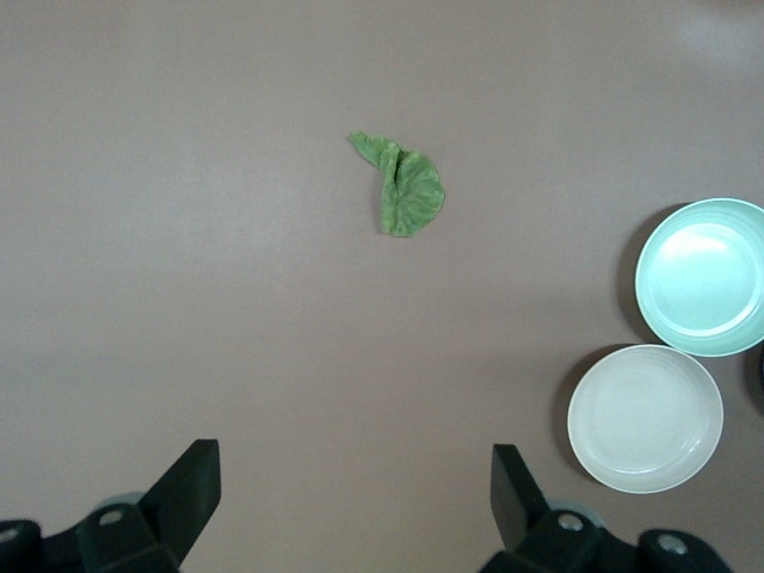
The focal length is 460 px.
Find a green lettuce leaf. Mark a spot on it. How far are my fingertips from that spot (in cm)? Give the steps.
Where the fingertips would meet: at (356, 466), depth ≈ 16.4 cm
Green lettuce leaf: at (412, 190), depth ≈ 58.1 cm
Forward = object depth - fingertip depth = 58.1 - 16.4 = 41.7 cm
Right of the fingertips ≈ 4.4 cm
Down from the fingertips ≈ -18.9 cm
Distance = sqrt(forward^2 + right^2 + down^2) = sqrt(41.7^2 + 4.4^2 + (-18.9)^2) = 46.0 cm
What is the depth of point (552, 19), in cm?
56.9
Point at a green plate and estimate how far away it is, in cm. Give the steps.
Pixel: (698, 285)
Opposite edges: (699, 202), (699, 355)
Size in pixels = 355 - 202 = 153 px
True size ≈ 19.3 cm
Depth = focal length * true size / size in pixels = 460 * 19.3 / 153 = 58.0 cm
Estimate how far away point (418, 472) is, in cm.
62.8
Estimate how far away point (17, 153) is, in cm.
59.6
